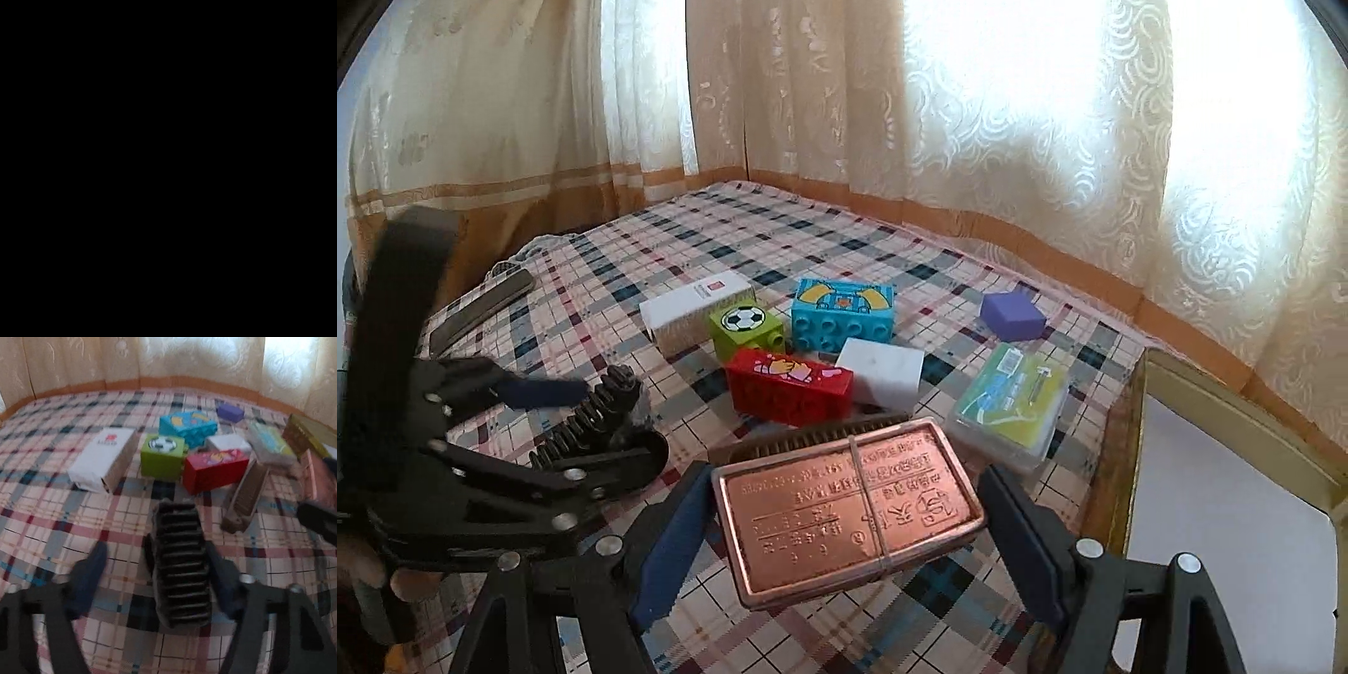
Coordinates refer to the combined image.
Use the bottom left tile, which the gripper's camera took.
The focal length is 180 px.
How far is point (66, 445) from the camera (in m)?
0.220
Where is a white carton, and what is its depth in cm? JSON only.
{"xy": [102, 458], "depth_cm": 15.8}
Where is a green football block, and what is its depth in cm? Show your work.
Position in the image: (162, 458)
Edge pixels: (140, 455), (184, 460)
Size in the image = √((184 - 140)² + (460 - 455)²) = 44 px
True size ≈ 4.0 cm
Depth = focal length × true size / size in the image = 180 × 4.0 / 44 = 16.4 cm
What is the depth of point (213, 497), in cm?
16.2
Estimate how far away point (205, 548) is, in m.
0.089
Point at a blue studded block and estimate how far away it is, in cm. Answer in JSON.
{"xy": [188, 428], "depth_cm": 18.2}
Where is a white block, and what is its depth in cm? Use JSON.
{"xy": [229, 442], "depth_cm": 18.6}
